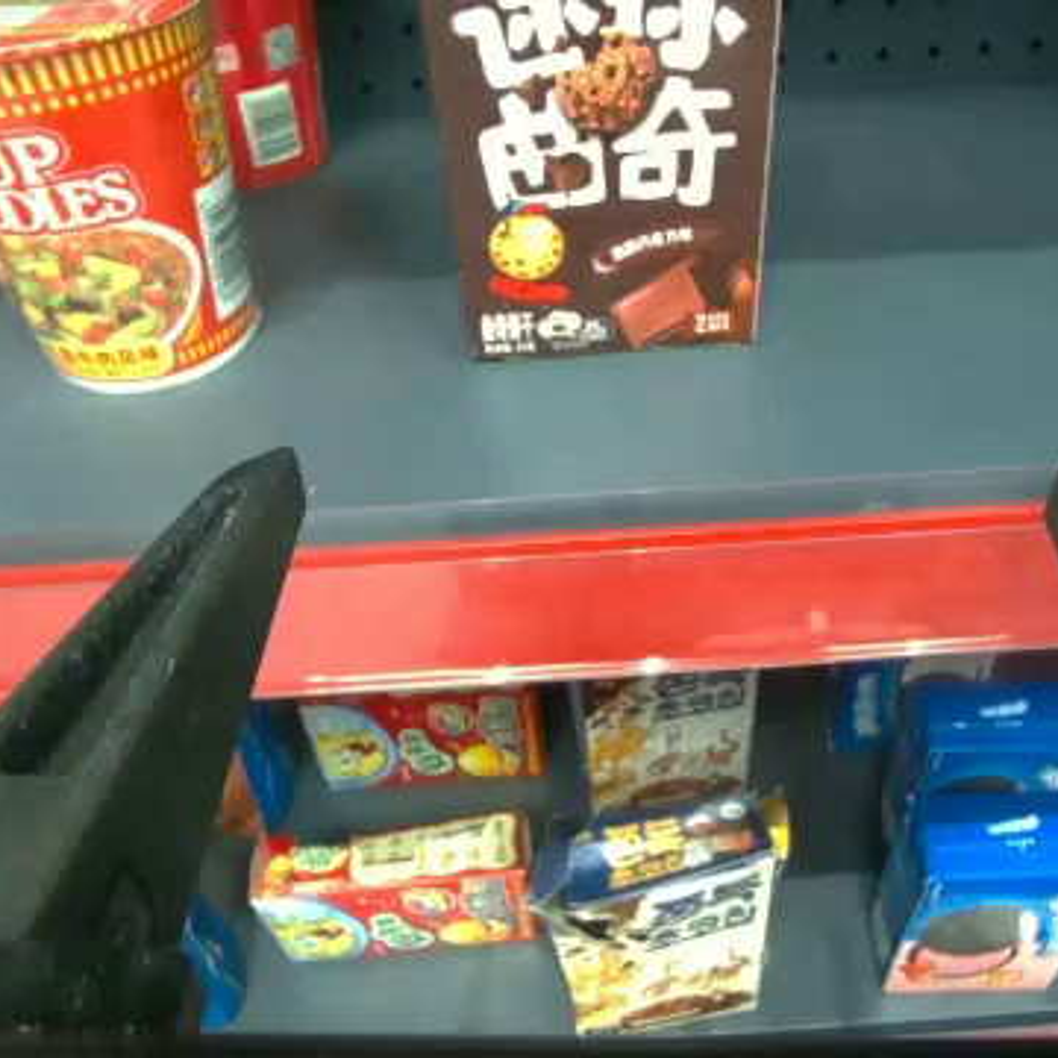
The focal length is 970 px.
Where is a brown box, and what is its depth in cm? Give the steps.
Location: (603, 98)
Edges: (448, 179), (765, 179)
Size in pixels = 765 - 448 = 317 px
True size ≈ 8.1 cm
Distance = focal length × true size / size in pixels = 970 × 8.1 / 317 = 24.8 cm
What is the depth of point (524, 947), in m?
0.51
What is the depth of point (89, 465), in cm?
25.5
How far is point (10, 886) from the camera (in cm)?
7.0
